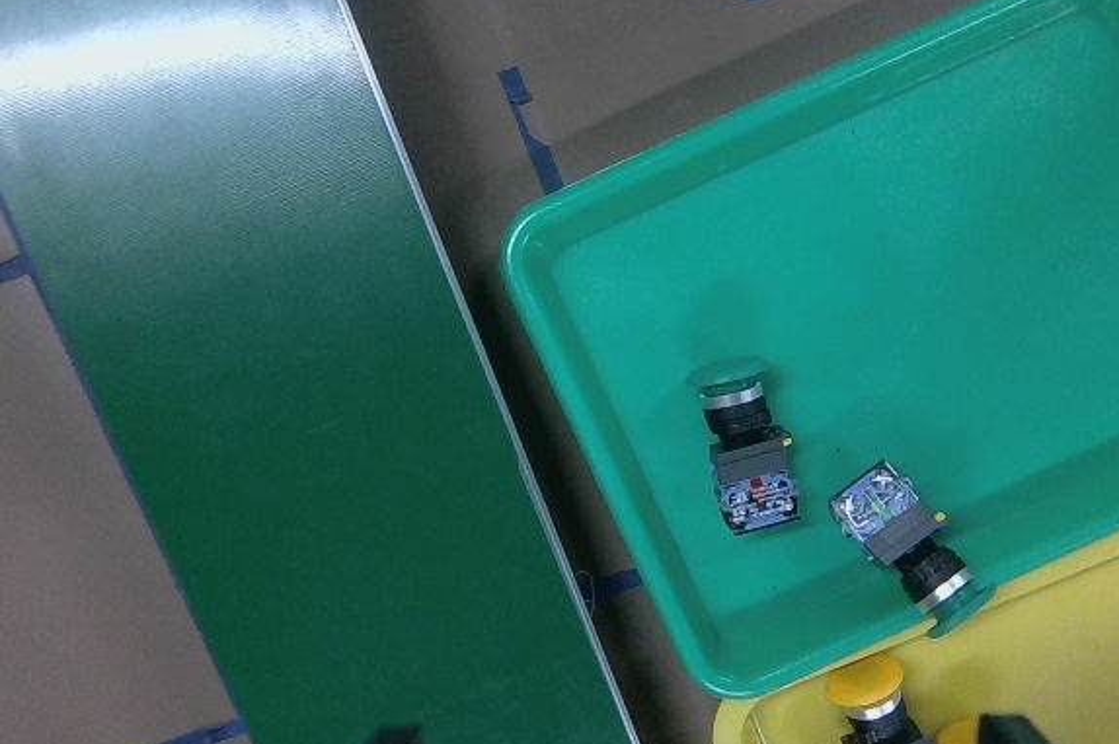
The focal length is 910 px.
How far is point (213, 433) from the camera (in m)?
0.36
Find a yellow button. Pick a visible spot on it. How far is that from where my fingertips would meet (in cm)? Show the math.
Where the fingertips would meet: pixel (694, 741), depth ≈ 16.0 cm
Yellow button: pixel (864, 682), depth ≈ 43.9 cm
Forward = object depth - fingertip depth = 43.9 - 16.0 = 27.9 cm
Right of the fingertips ≈ 10.3 cm
Down from the fingertips ≈ 7.2 cm
Total distance = √(forward² + right² + down²) = √(27.9² + 10.3² + 7.2²) = 30.6 cm
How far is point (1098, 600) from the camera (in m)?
0.46
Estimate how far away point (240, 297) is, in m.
0.36
